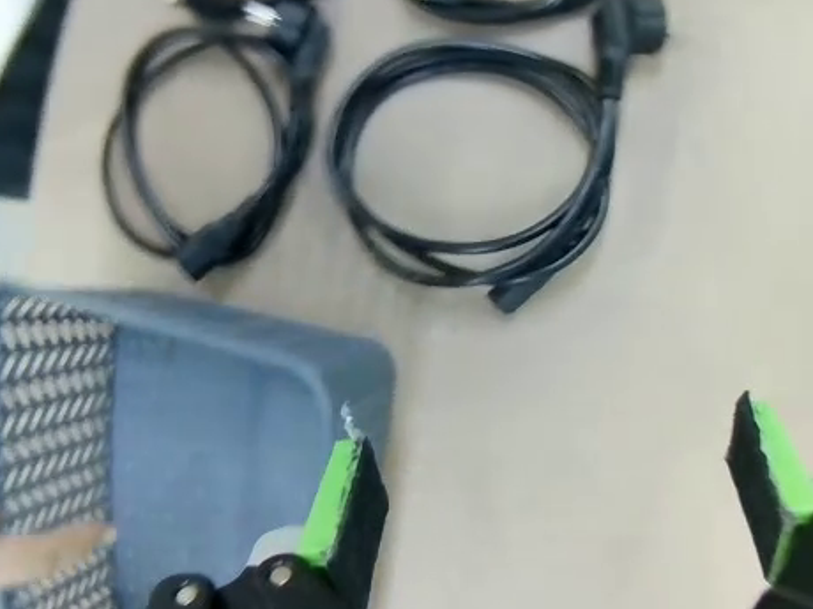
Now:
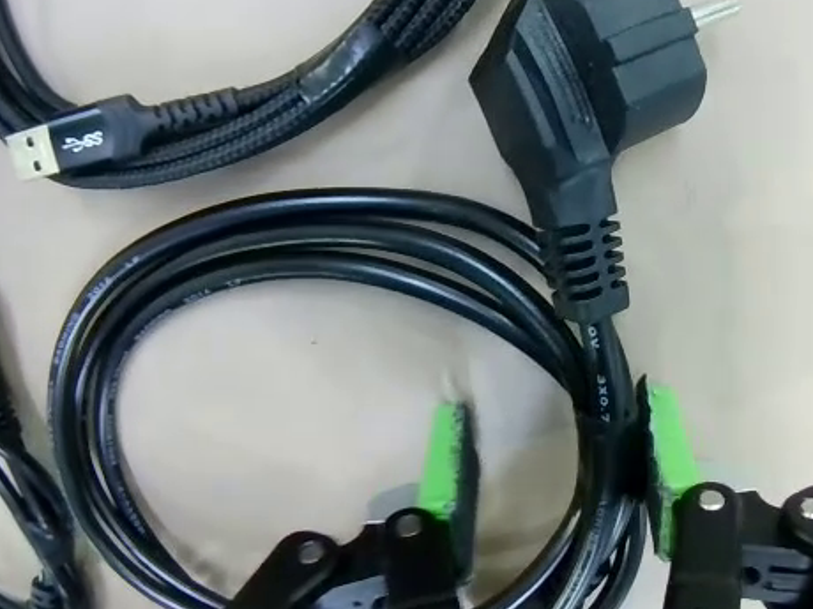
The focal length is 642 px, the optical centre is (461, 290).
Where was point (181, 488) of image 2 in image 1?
[384, 165]
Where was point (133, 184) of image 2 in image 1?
[448, 14]
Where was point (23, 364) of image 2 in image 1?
[329, 83]
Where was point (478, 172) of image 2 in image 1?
[581, 61]
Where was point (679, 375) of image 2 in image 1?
[642, 173]
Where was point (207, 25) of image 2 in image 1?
out of view
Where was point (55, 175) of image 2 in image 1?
out of view
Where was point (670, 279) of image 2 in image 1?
[647, 127]
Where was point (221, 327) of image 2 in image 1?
[450, 90]
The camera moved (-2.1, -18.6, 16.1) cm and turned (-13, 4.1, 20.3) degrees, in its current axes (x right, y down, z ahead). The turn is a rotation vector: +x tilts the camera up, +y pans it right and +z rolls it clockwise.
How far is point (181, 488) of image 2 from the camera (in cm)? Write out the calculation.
In image 1: (384, 165)
Lens distortion: too large to triangulate
Depth by eye ≈ 17.5 cm
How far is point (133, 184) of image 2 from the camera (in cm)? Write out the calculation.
In image 1: (448, 14)
Lens distortion: too large to triangulate
Depth by eye ≈ 13.2 cm
